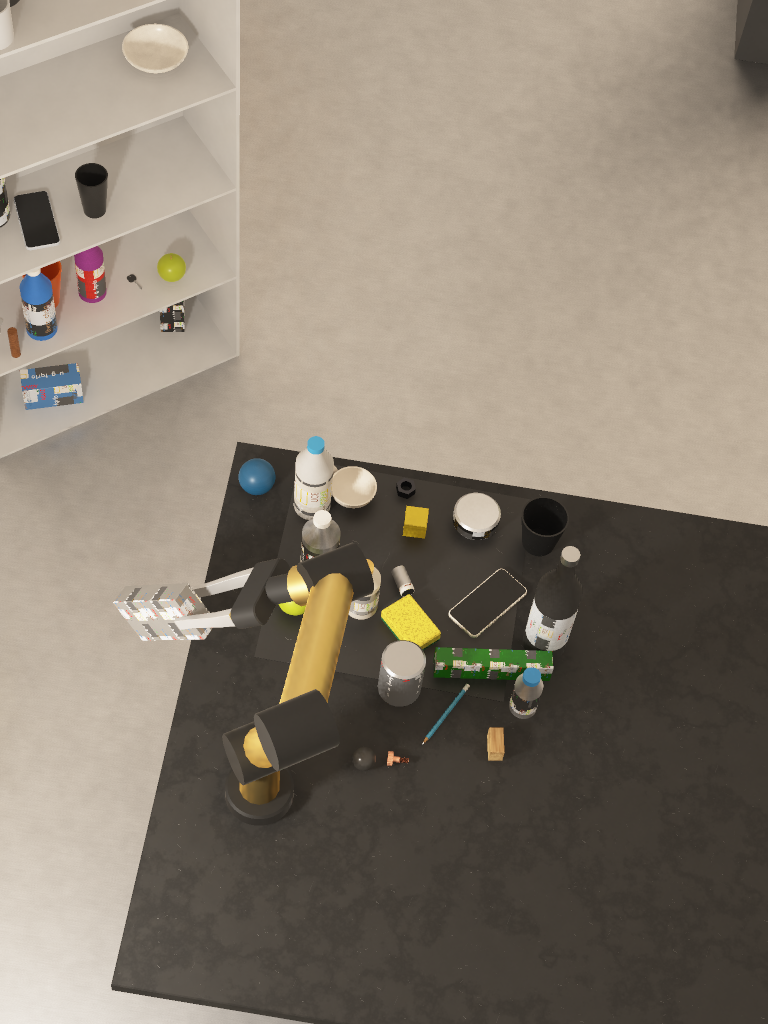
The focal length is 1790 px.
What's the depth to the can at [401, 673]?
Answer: approx. 2.96 m
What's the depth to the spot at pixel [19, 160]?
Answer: approx. 3.46 m
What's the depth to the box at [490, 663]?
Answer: approx. 3.05 m
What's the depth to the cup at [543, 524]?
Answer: approx. 3.24 m
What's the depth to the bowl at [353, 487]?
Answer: approx. 3.27 m
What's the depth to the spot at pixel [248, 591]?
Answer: approx. 2.85 m
